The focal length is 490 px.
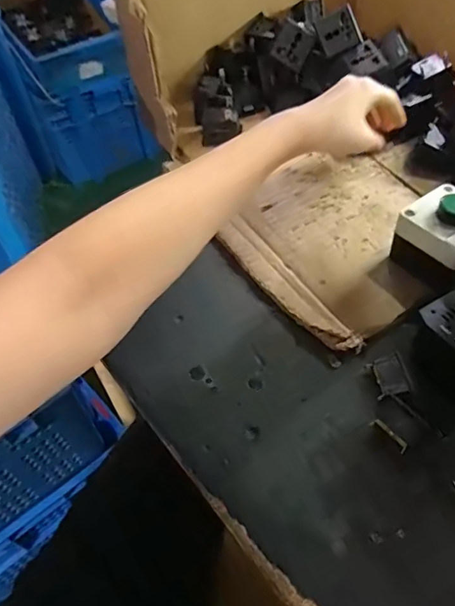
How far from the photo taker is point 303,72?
558 mm

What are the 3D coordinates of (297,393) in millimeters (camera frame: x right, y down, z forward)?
(54, 68, 361)

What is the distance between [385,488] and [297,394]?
91 millimetres

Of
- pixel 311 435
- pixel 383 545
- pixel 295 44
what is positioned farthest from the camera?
pixel 295 44

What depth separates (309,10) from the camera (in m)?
0.587

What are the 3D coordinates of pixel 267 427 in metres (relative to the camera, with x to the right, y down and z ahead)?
(0.030, 0.088, 0.344)

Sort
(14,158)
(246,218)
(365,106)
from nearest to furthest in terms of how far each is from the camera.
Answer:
(365,106) < (246,218) < (14,158)

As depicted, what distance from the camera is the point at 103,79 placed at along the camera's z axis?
1.461 m

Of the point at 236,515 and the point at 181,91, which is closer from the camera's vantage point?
the point at 236,515

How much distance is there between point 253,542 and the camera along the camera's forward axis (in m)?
0.294

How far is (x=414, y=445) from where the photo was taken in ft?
1.039

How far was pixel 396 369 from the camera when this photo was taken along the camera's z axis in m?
0.354

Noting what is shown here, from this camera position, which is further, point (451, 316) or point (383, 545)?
point (451, 316)

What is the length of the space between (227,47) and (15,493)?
2.088ft

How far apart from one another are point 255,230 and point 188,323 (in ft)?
0.386

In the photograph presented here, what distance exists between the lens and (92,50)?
139.0 cm

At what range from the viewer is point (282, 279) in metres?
0.423

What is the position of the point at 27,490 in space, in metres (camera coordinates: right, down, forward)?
(-0.275, 0.265, 0.721)

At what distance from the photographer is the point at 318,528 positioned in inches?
11.62

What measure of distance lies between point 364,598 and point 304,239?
0.964 feet

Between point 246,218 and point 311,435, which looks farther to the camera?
point 246,218

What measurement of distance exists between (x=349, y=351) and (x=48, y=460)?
51.8 centimetres

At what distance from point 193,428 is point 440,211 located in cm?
26.0
